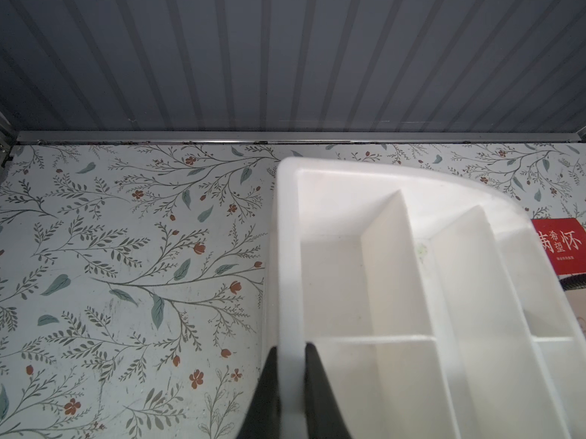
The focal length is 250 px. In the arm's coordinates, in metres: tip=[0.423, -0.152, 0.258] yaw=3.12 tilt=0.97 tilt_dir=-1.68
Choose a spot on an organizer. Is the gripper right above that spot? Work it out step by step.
Organizer: pixel (412, 277)
Going straight down, the gripper lands at: (291, 355)
Gap right in the image ≈ 0.072 m
Gap up in the image ≈ 0.038 m
Image right, in the arm's axes = (cos(yaw), sin(yaw)) = (cos(3.12), sin(3.12)) = (-1.000, 0.022)
Image up, in the arm's axes = (-sin(yaw), cos(yaw)) = (-0.022, -1.000)
Move = gap right * image right + gap up * image up = 0.072 * (-1.000, 0.022) + 0.038 * (-0.022, -1.000) = (-0.073, -0.036) m
New position = tip + move = (0.423, -0.152) + (-0.073, -0.036) = (0.350, -0.188) m
Distance to move = sqrt((-0.073)^2 + (-0.036)^2) = 0.081 m
Lined up (within 0.02 m)? 0.081 >= 0.02, so no
